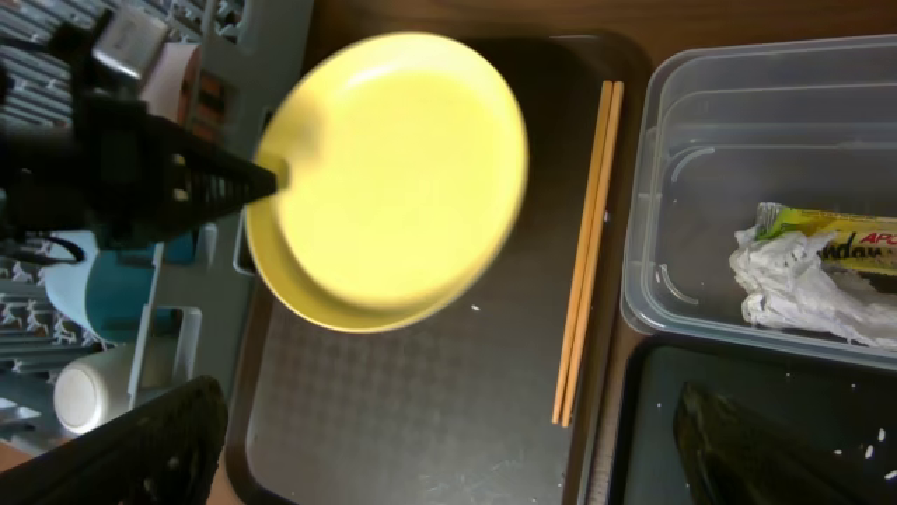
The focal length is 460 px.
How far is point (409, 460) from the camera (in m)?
0.34
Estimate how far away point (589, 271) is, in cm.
30.5
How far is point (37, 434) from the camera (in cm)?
38.6
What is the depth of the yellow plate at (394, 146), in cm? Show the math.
True span ~ 19.6 cm
Opposite edges: (312, 321), (460, 44)
Span in the image = sqrt((460 - 312)**2 + (321 - 44)**2) = 314 px
Distance = focal length * true span / span in the image = 460 * 19.6 / 314 = 28.7 cm
